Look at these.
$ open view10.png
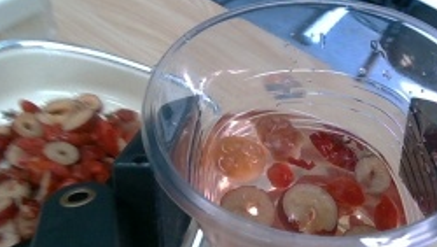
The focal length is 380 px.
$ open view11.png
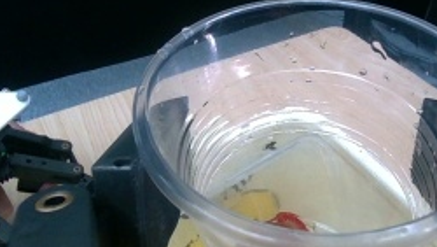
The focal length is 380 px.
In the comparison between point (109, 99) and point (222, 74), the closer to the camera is point (222, 74).
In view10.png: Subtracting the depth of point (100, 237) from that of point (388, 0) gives one hundred eighty-three centimetres.
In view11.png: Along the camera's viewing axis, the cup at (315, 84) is fourteen centimetres out.
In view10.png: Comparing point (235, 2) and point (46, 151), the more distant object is point (235, 2).
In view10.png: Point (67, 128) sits eighteen centimetres from the camera.
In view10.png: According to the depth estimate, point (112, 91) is twenty-three centimetres from the camera.
